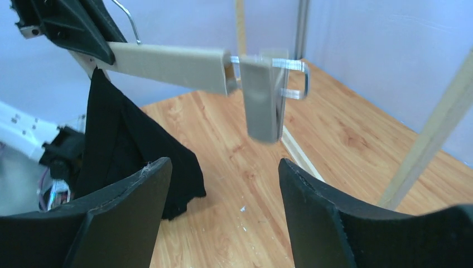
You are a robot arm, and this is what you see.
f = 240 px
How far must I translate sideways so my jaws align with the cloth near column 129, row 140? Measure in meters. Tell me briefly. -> About 0.142 m to the left.
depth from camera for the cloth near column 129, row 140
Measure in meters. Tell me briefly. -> Roughly 0.336 m.
